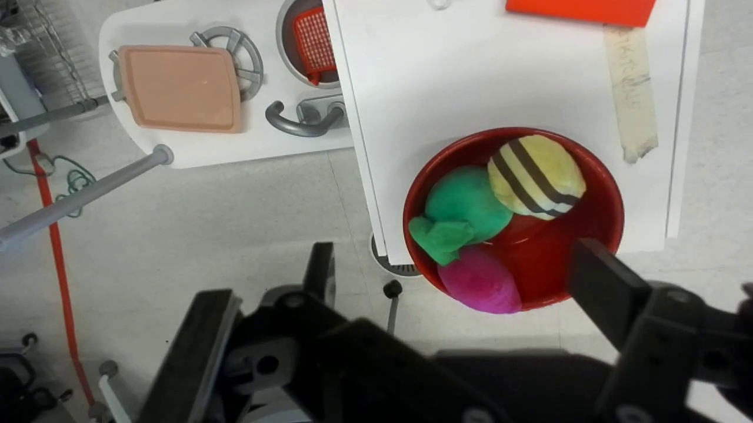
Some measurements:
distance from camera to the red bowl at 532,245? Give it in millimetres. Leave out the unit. 381
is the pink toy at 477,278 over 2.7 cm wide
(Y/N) Y
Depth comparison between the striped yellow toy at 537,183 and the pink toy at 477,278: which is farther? pink toy
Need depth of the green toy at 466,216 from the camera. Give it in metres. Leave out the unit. 0.318
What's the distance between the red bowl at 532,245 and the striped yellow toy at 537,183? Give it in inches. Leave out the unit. 5.2
